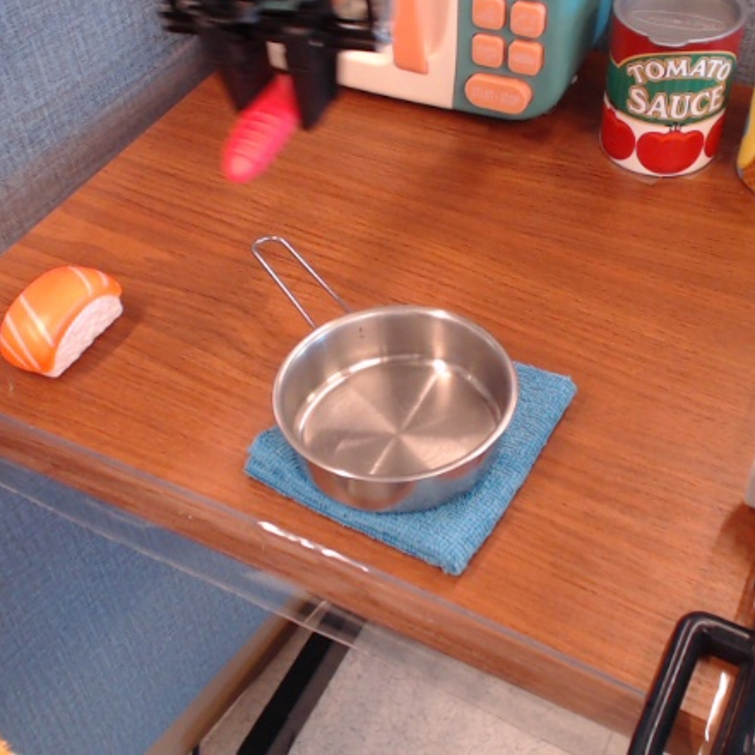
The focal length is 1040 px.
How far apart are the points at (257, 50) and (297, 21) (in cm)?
4.2
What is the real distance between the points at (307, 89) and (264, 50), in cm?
3.9
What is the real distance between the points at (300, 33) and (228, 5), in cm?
4.0
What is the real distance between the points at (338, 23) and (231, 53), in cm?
4.8
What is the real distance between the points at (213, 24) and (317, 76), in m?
0.05
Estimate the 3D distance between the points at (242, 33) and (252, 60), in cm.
1.6
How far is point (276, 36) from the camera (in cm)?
42.9
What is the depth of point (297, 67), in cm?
42.5
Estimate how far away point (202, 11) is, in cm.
42.7
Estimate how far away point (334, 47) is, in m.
0.42
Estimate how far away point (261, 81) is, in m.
0.46
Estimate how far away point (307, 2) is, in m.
0.42
